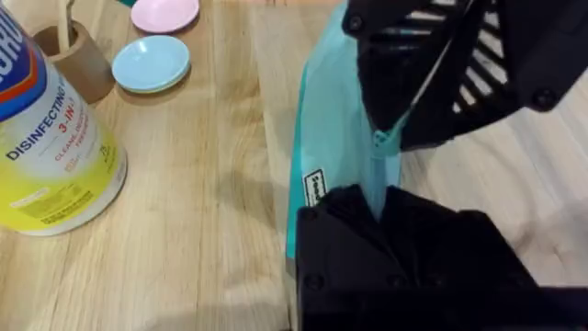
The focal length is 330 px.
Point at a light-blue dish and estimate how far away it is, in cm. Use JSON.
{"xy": [151, 62], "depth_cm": 35.2}
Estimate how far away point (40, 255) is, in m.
0.266
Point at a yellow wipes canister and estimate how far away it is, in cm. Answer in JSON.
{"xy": [50, 138], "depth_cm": 21.1}
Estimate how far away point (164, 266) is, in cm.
25.9
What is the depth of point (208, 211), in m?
0.280
